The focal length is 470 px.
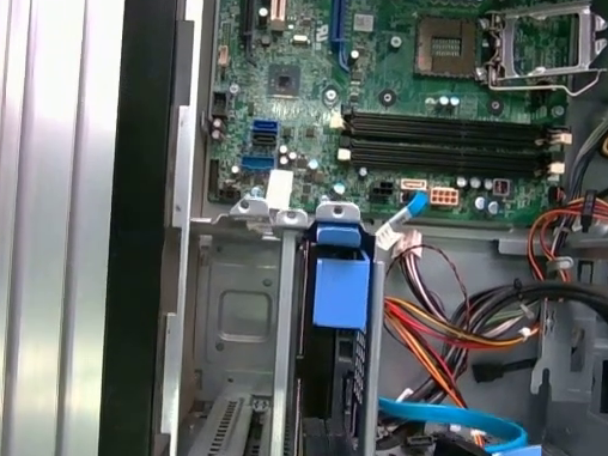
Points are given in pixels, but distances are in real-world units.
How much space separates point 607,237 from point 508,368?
11.5 cm

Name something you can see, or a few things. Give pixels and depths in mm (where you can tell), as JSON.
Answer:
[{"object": "disk", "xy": [332, 359], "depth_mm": 189}, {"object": "drive cage", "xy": [228, 323], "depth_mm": 339}, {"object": "blue cable", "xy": [461, 423]}, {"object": "motherboard", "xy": [389, 71], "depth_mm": 339}]

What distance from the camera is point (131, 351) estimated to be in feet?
0.55

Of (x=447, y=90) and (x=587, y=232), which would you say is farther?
(x=447, y=90)

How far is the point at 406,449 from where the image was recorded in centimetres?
27.6

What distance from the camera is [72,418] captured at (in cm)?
33.3

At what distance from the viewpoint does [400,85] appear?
338 millimetres

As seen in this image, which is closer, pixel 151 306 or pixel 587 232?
pixel 151 306

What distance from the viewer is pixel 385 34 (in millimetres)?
340

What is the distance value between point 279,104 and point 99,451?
245 mm

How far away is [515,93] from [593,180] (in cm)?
8.7

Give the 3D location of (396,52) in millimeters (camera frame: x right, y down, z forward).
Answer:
(65, -123, 340)

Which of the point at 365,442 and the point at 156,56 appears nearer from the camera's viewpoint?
the point at 156,56

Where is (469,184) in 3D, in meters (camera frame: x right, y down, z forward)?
(0.114, -0.029, 0.331)

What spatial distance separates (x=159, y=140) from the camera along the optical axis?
0.17 meters

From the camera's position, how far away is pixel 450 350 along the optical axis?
11.14 inches

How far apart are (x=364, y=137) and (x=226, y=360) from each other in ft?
0.61

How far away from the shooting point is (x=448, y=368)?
0.907ft
